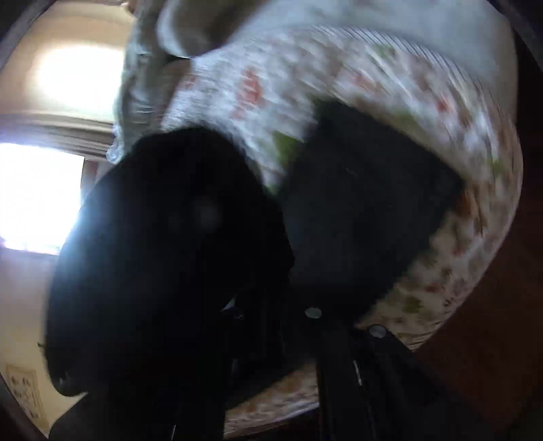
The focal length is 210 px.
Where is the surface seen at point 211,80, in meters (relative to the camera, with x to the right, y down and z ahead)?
(-0.116, -0.271, 0.316)

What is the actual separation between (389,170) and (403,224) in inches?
1.37

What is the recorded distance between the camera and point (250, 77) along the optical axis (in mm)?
218

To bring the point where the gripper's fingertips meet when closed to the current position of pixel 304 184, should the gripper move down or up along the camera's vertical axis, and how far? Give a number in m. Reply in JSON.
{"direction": "up", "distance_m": 0.066}

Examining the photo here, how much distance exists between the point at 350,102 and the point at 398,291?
14.0 centimetres

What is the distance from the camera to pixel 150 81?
44.4cm

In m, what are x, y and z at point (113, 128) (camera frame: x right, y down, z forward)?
(-1.401, -0.828, 1.285)

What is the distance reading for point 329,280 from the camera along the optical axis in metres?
0.141

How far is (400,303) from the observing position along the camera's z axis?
0.108m

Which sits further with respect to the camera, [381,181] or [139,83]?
[139,83]

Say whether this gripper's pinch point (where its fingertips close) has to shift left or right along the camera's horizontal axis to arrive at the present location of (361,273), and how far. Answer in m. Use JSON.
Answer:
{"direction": "right", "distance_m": 0.057}

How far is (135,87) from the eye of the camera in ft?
1.516

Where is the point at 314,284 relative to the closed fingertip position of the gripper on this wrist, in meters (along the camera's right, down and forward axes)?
(0.030, 0.010, 0.020)

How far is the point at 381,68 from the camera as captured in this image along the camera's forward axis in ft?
0.368

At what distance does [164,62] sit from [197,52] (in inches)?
8.78

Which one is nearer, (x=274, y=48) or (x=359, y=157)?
(x=359, y=157)

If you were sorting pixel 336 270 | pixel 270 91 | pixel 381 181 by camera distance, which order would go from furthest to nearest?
pixel 270 91 → pixel 336 270 → pixel 381 181

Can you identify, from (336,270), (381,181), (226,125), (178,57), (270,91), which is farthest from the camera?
(178,57)

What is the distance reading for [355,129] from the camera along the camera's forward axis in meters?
0.128

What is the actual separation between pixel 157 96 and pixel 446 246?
28.70 inches

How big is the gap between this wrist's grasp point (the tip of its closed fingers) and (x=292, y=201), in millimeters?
67

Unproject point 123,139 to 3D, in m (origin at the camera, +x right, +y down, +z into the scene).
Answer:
(-0.597, -0.330, 0.624)

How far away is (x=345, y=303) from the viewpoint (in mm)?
131

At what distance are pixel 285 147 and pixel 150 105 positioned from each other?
0.605 meters

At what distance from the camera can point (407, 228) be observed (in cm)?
10.6

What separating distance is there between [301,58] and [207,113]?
0.662ft
